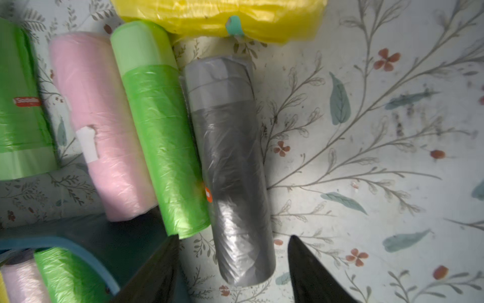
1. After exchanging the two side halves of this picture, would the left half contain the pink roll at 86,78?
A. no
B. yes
A.
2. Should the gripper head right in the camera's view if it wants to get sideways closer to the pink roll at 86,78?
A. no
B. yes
A.
